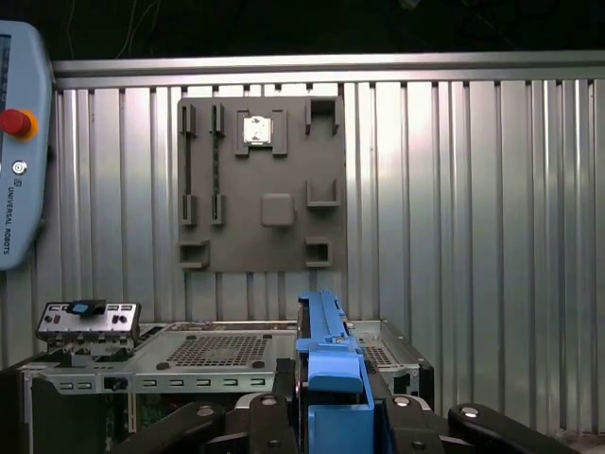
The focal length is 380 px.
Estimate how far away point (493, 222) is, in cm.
47.5
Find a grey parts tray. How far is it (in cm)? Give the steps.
Pixel: (261, 161)
Edge pixels: (261, 98), (261, 270)
Size in the image = 270 - 98 = 172 px
Actual size ≈ 21.4 cm
Distance from the camera = focal length * actual size / size in the image = 380 * 21.4 / 172 = 47.3 cm
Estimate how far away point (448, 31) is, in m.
1.310
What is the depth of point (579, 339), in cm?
47.5
